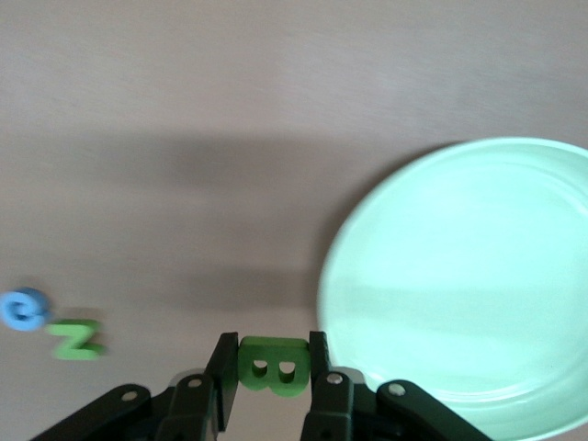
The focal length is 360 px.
camera-to-point (364,213) distance ... 20.0 cm.
camera-to-point (156,374) distance ... 26.8 cm.
camera-to-point (518,35) distance ... 19.3 cm.
camera-to-point (360,150) distance ... 21.5 cm.
camera-to-point (559,367) distance ... 23.2 cm.
camera-to-point (94,72) distance ... 21.4 cm.
depth of point (559,21) ... 19.0 cm.
